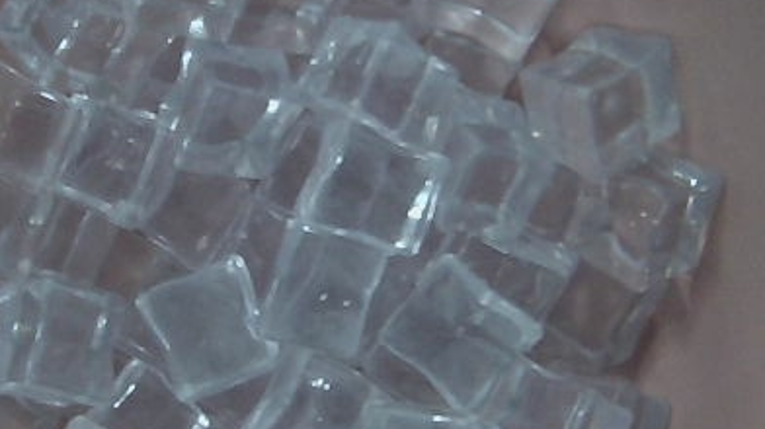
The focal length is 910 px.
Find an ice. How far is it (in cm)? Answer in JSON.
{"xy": [201, 312], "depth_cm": 18.3}
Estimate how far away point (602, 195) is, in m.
0.187
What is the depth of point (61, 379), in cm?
18.4
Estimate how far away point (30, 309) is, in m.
0.183
